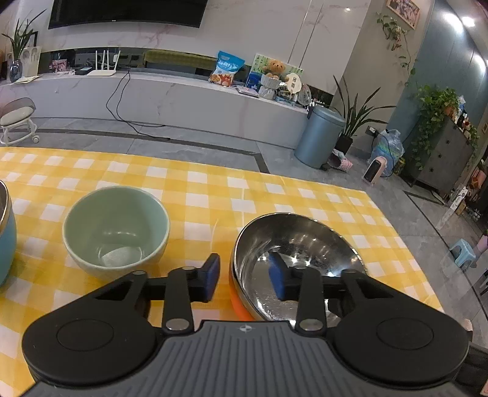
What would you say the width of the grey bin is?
0.244m.

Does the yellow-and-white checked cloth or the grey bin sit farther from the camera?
The grey bin.

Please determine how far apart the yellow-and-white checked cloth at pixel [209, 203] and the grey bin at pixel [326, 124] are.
1.334m.

